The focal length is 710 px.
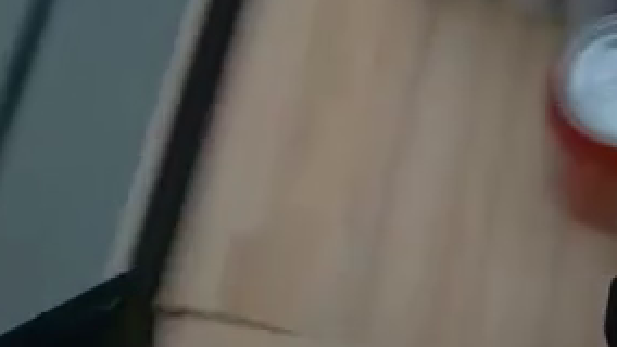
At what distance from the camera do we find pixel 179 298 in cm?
41.6

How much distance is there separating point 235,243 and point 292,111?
87 millimetres

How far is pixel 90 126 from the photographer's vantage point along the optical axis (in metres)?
1.523

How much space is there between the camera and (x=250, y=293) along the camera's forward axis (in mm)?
403

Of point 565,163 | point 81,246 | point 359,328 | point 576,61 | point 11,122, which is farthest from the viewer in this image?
point 11,122

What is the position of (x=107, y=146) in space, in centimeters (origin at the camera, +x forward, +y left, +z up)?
(149.1, 42.3, 5.7)

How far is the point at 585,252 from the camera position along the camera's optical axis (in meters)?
0.351

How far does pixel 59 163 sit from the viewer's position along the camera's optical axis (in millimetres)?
1520

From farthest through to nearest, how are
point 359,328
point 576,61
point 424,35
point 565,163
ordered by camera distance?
point 424,35, point 359,328, point 565,163, point 576,61

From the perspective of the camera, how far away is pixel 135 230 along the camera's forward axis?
1.390ft

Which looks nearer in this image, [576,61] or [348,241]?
[576,61]

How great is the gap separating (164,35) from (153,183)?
1162 millimetres

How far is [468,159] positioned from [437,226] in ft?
0.134

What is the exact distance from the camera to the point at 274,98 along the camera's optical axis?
0.434 metres

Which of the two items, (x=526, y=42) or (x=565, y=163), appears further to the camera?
(x=526, y=42)

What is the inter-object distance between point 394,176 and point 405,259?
0.048 metres

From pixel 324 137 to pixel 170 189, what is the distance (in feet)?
0.321

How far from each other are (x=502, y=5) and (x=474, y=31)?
0.86 inches

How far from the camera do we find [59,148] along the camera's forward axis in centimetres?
153.2

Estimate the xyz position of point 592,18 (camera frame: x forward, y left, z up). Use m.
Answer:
(0.299, -0.121, 0.066)

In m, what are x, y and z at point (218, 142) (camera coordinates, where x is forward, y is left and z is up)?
(0.438, 0.056, 0.019)

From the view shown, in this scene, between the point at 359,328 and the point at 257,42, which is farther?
the point at 257,42

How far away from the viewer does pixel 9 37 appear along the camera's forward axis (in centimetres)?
168.3
